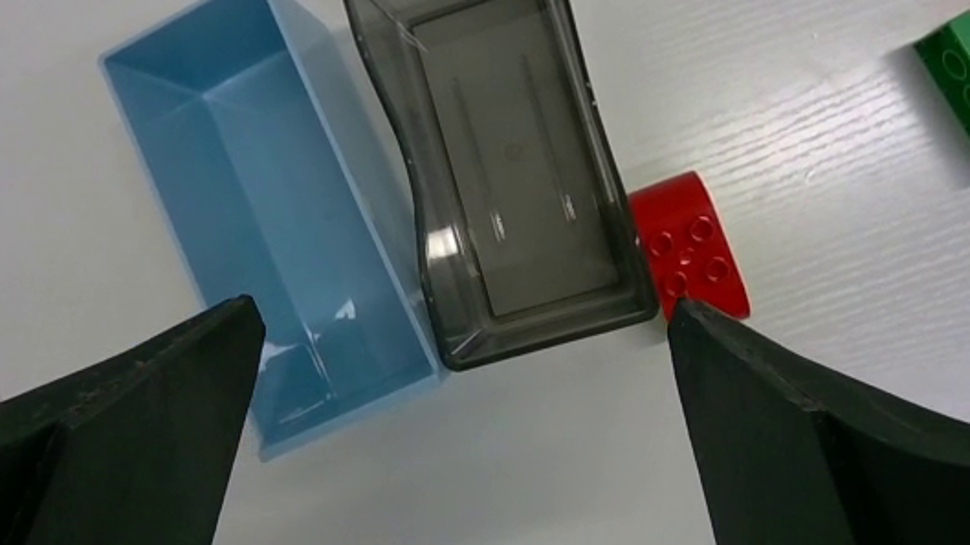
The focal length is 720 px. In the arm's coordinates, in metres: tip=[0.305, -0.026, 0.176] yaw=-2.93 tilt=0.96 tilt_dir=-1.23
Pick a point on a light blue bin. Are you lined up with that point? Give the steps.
Light blue bin: at (281, 195)
Going straight down, the gripper lands at: (545, 296)
Gap right in the image: about -0.122 m
Gap up in the image: about 0.048 m
Image right, in the arm's axes = (cos(yaw), sin(yaw)) = (cos(-2.93), sin(-2.93)) = (-0.978, -0.210)
Image up, in the arm's axes = (-sin(yaw), cos(yaw)) = (0.210, -0.978)
Move = gap right * image right + gap up * image up = -0.122 * (-0.978, -0.210) + 0.048 * (0.210, -0.978) = (0.129, -0.021) m
New position = tip + move = (0.305, -0.026) + (0.129, -0.021) = (0.434, -0.047) m
Length of the move = sqrt(0.129^2 + (-0.021)^2) = 0.131 m
Lined up (within 0.02 m)? 0.131 >= 0.02, so no
